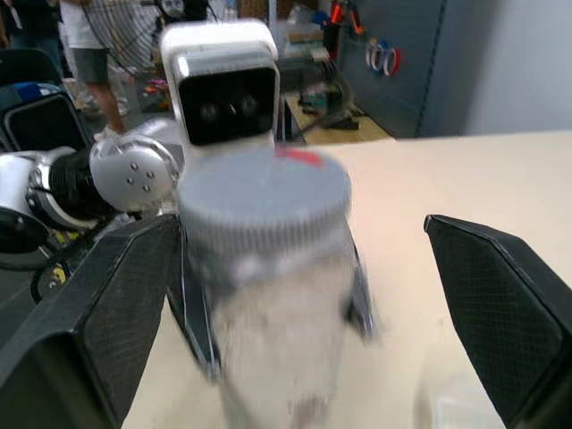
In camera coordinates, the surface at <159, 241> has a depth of 8.3 centimetres.
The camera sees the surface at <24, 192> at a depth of 26.8 centimetres.
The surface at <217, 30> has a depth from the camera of 14.8 centimetres.
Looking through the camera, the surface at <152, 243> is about 7.9 centimetres away.
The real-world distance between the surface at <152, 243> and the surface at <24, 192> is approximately 25.1 centimetres.
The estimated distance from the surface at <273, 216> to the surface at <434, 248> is 4.8 centimetres.
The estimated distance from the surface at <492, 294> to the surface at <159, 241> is 7.3 centimetres.
